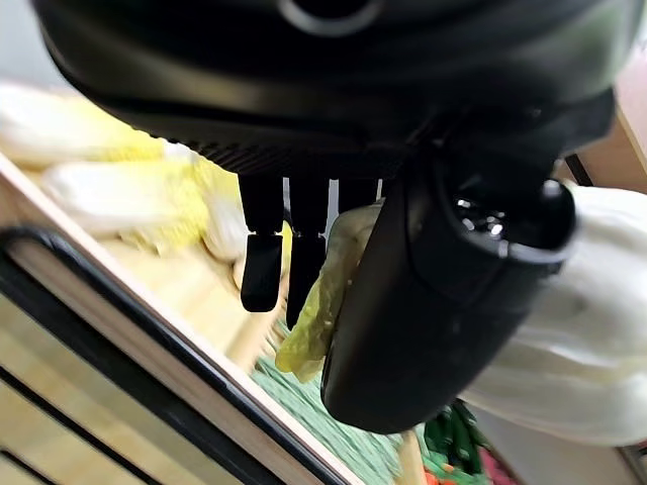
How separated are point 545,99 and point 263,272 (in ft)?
0.415

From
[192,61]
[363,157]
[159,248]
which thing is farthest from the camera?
[159,248]

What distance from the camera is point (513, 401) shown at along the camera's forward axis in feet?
0.274

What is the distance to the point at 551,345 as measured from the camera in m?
0.078

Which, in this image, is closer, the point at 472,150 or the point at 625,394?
the point at 472,150

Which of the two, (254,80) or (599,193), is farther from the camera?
(599,193)

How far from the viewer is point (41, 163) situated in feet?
0.985

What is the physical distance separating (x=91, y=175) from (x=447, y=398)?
40.6 cm

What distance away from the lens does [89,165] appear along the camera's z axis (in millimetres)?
337

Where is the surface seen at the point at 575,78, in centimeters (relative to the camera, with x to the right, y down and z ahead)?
(3.4, -2.5, 4.4)

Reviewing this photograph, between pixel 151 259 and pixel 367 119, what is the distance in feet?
1.278

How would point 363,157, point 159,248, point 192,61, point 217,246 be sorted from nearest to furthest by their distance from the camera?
point 192,61 → point 363,157 → point 159,248 → point 217,246

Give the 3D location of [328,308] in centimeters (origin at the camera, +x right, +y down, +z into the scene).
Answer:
(-0.4, 1.7, 9.5)

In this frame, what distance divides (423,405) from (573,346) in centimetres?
4.0

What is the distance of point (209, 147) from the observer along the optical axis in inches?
2.72

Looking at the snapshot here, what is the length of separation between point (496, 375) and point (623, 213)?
52 mm

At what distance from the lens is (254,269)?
14.9cm

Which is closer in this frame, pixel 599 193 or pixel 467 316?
pixel 467 316

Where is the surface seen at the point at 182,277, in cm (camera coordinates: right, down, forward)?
(-19.5, 2.8, 38.3)

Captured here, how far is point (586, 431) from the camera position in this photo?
3.14 inches

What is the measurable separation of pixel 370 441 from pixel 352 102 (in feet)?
1.705

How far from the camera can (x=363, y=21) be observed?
38mm

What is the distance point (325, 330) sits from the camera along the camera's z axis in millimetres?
96
